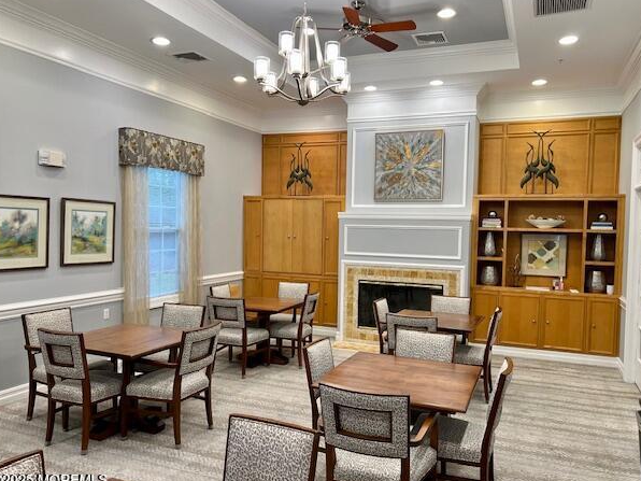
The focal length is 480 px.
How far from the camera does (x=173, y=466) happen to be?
327cm

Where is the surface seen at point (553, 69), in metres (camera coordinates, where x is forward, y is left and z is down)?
(5.58, -2.71, -1.99)

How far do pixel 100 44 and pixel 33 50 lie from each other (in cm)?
72

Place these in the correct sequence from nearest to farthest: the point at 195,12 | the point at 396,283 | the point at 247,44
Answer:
the point at 195,12
the point at 247,44
the point at 396,283

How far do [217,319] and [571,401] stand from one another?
369 cm

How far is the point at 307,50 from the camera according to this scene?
3.70 m

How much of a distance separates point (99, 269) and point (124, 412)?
6.80ft

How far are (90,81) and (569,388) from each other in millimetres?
5946

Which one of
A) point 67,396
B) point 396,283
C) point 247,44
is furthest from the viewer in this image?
point 396,283

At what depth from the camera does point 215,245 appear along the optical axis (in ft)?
23.4

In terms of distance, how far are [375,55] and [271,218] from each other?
289 cm

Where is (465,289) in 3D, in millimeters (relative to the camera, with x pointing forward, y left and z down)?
(6304, -1902, 651)

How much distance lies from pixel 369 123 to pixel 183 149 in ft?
8.45

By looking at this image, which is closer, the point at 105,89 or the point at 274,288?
the point at 105,89

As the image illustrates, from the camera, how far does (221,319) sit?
17.1ft

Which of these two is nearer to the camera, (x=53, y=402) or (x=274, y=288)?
(x=53, y=402)

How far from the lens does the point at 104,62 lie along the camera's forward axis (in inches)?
204

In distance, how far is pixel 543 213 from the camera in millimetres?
6515

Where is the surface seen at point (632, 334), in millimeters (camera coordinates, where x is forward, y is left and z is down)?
(5327, -3499, 1048)

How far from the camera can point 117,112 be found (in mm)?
5369

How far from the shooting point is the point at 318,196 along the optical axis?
7396 mm

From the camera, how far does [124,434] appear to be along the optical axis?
12.0 feet

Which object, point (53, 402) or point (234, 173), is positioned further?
point (234, 173)
